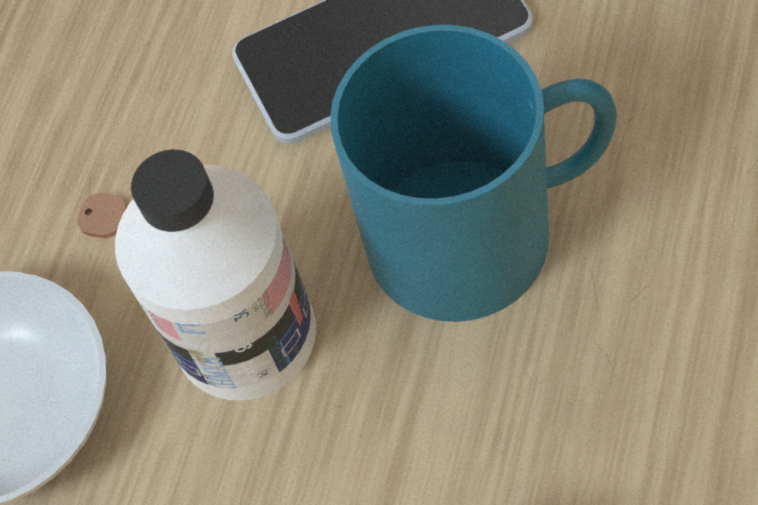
> Can you see whether the mug at (449, 144) or the surface at (534, 91) is farther from the camera?
the mug at (449, 144)
> Determine the distance from the key at (101, 215) to the bottle at (215, 275).
16.5cm
> I'd like the distance from the camera to the phone at (331, 41).
73.9cm
> I want to know how far the surface at (534, 91) is from the mug at (449, 144).
10.7cm
